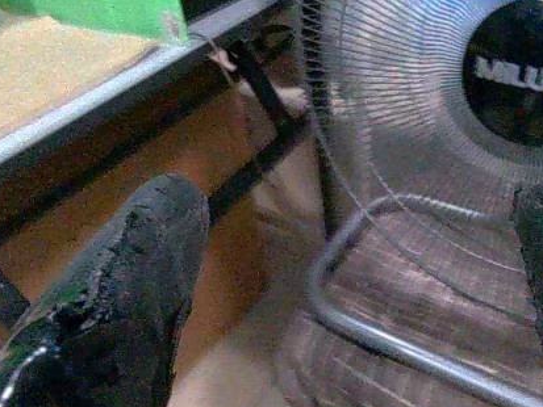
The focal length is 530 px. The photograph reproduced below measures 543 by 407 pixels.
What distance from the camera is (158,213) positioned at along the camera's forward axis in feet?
0.271

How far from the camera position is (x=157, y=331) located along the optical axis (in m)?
0.077

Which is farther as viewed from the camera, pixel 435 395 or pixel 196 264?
pixel 435 395

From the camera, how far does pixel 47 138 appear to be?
38.4 cm

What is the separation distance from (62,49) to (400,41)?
0.293m

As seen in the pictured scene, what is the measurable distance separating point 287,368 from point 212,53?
0.308m

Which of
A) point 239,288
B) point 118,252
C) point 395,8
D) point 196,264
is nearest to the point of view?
point 118,252

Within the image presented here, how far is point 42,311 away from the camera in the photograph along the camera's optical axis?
0.215ft

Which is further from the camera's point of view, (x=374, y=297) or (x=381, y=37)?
(x=374, y=297)

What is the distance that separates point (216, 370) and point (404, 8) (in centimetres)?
73.6

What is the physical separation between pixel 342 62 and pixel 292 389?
326 mm

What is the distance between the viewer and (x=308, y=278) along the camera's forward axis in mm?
541

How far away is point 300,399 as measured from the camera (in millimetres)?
542

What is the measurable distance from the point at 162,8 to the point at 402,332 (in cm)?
34.4

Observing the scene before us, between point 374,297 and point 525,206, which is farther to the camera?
point 374,297

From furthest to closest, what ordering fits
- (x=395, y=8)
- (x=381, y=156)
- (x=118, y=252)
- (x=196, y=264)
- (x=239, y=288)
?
(x=239, y=288), (x=381, y=156), (x=395, y=8), (x=196, y=264), (x=118, y=252)

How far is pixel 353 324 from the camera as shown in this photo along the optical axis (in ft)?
1.599

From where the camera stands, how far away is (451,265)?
479mm

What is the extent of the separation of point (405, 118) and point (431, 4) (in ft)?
0.295

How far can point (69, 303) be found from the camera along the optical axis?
0.066 metres

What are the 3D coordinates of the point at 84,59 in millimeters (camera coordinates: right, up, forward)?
(-151, 118, 443)

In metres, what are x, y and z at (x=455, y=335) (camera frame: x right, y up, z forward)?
(0.160, -0.114, 0.458)

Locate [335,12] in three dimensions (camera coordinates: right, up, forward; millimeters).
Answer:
(48, 142, 384)
